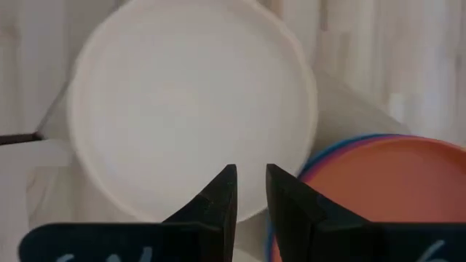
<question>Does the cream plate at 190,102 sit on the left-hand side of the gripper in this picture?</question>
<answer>Yes</answer>
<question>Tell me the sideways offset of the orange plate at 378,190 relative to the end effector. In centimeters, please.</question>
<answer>Right by 12.3 cm</answer>
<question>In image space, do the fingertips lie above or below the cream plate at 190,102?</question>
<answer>Below</answer>
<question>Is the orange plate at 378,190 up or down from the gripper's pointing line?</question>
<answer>Down</answer>
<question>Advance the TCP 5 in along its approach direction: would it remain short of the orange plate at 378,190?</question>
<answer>No</answer>
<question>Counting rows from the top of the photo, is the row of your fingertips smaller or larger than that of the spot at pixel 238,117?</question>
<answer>Larger</answer>
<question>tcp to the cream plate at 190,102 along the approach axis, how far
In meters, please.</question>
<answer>About 0.122 m</answer>
